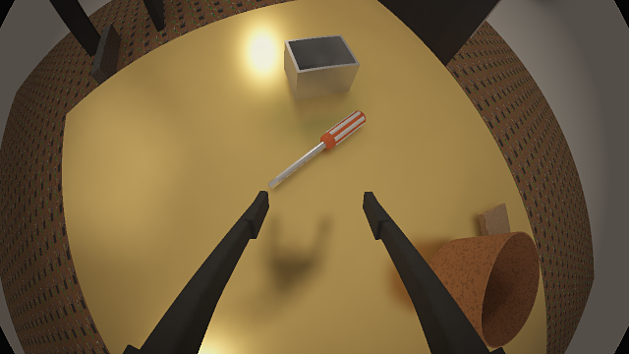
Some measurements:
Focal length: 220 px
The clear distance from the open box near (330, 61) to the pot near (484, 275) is 22.6 centimeters.
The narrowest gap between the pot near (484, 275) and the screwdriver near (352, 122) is 17.3 centimeters.
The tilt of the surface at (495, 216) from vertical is 90°.
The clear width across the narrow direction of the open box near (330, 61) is 5.0 centimeters.
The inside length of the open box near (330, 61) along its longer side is 6.5 centimeters.
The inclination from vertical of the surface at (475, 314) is 1°.
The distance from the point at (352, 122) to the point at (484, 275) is 20.1 centimeters.
